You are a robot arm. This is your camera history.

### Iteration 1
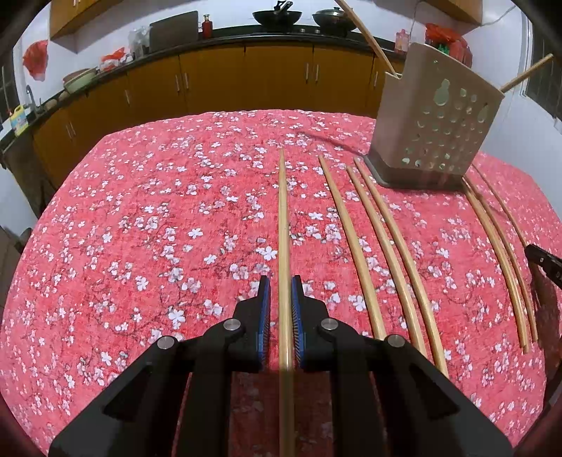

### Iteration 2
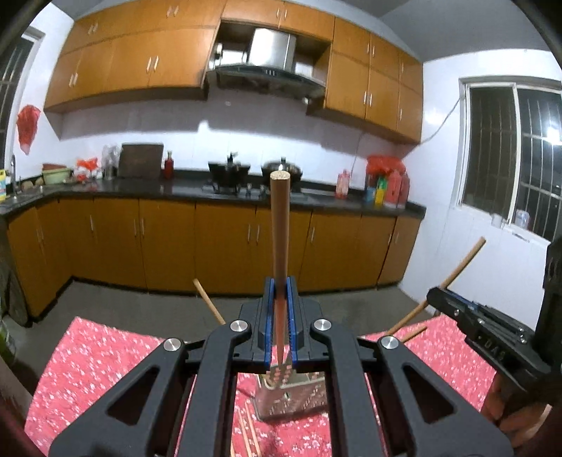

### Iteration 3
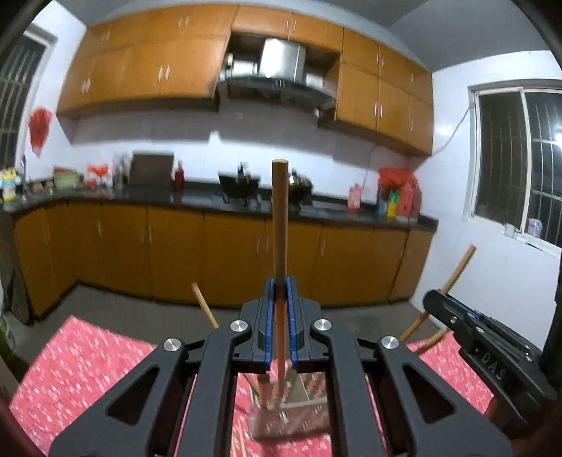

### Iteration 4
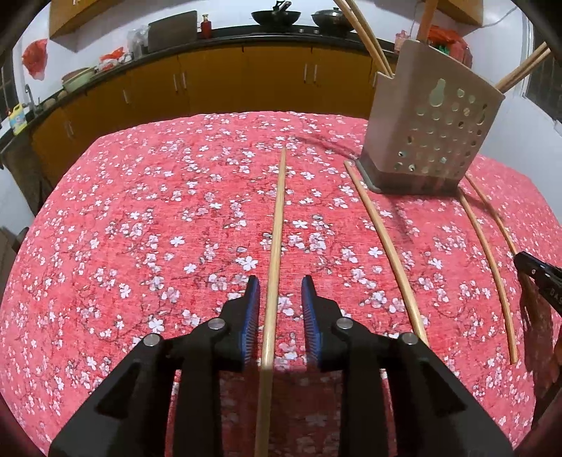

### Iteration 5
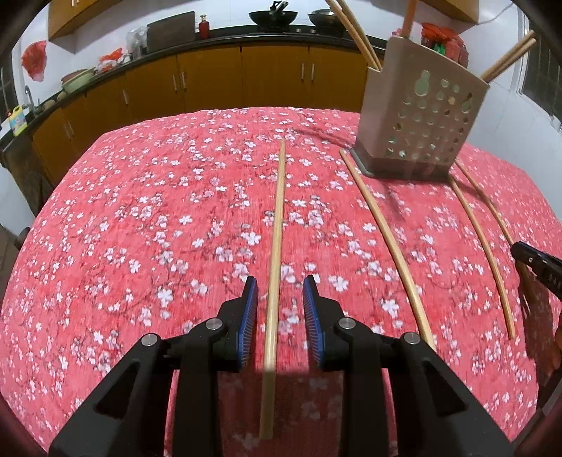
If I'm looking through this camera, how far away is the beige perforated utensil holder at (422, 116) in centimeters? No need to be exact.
15
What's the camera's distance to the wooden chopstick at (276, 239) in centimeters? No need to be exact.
15
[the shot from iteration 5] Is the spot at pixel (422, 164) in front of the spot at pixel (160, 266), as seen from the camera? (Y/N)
N
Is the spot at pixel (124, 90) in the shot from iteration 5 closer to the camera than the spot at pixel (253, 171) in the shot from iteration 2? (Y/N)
Y
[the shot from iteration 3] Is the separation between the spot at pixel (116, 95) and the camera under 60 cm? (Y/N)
N
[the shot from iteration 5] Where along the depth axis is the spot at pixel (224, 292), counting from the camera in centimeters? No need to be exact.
13
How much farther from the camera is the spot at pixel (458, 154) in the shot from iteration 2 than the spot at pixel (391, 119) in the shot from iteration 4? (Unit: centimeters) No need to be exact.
119
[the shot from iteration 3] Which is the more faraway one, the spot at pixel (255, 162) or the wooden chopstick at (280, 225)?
spot at pixel (255, 162)
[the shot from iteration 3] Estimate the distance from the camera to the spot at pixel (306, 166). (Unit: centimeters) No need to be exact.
188
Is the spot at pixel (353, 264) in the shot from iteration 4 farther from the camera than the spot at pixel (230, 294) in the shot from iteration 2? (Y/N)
N
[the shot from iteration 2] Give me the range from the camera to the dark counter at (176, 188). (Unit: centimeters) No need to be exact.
132
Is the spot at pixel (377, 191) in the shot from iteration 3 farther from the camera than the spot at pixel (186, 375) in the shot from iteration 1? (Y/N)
Y
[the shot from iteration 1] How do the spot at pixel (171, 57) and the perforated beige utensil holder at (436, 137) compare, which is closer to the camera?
perforated beige utensil holder at (436, 137)
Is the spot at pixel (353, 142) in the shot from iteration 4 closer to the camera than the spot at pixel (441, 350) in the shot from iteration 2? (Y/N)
Y
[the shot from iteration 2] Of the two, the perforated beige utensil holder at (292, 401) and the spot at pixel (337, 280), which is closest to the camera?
perforated beige utensil holder at (292, 401)
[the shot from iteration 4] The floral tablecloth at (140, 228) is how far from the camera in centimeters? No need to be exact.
16
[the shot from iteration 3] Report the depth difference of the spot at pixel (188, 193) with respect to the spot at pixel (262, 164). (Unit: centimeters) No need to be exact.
-30
